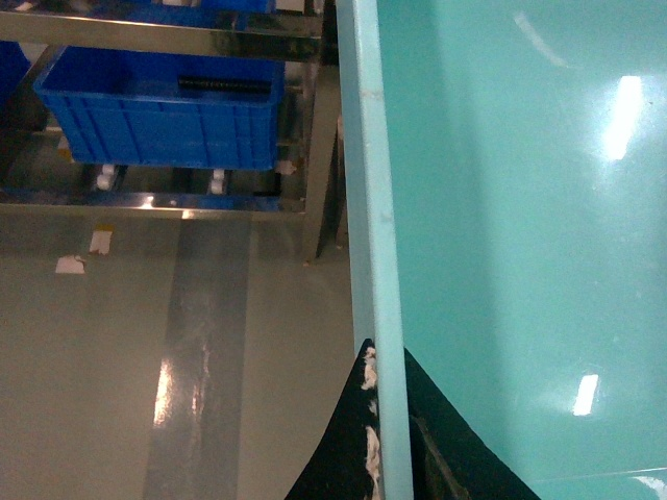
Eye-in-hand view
depth of the deep royal-blue ribbed crate at (162, 109) Answer: 0.744 meters.
How far is the spot at (202, 290) away from the deep royal-blue ribbed crate at (162, 109)? Answer: 0.458 meters.
In three-dimensional space, how far apart are the spot at (573, 322) and the spot at (131, 468)? Answer: 0.929 meters.
Which is closer to the camera if you compare the spot at (536, 467) and the spot at (131, 468)? Answer: The spot at (536, 467).
